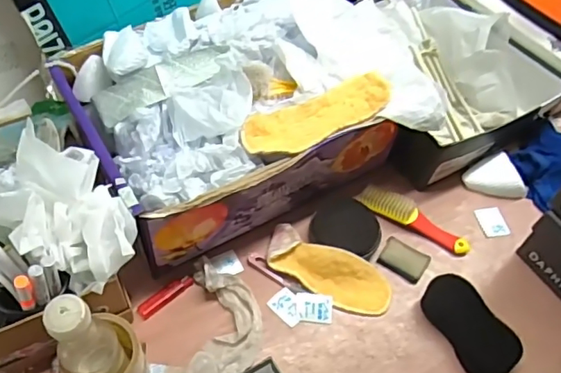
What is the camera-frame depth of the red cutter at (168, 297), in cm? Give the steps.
Edge pixels: (138, 315), (190, 276)
Physical span parallel to the image plane ≈ 8.3 cm
Apparent span = √((190 − 138)² + (315 − 276)²) = 65 px
Focal length ≈ 540 px
Distance = focal length × physical span ÷ apparent span = 540 × 8.3 ÷ 65 = 69.0 cm
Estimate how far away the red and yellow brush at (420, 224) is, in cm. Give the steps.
Edge pixels: (363, 190), (471, 247)
Physical span parallel to the image plane ≈ 16.7 cm
Apparent span = √((471 − 363)² + (247 − 190)²) = 122 px
Distance = focal length × physical span ÷ apparent span = 540 × 16.7 ÷ 122 = 73.9 cm
